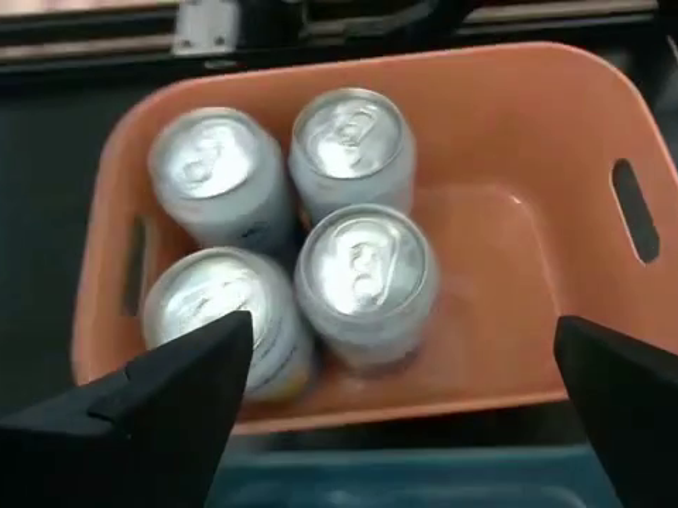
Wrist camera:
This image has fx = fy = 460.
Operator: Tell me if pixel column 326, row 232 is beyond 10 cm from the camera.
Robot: yes
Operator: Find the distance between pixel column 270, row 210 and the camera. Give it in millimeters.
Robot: roughly 241 mm
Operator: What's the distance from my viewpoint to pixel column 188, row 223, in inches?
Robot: roughly 9.0 in
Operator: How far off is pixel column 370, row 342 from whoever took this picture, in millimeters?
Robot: roughly 201 mm
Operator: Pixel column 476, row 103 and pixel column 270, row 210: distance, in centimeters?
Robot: roughly 14.2 cm
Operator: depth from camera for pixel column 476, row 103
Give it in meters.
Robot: roughly 0.274 m
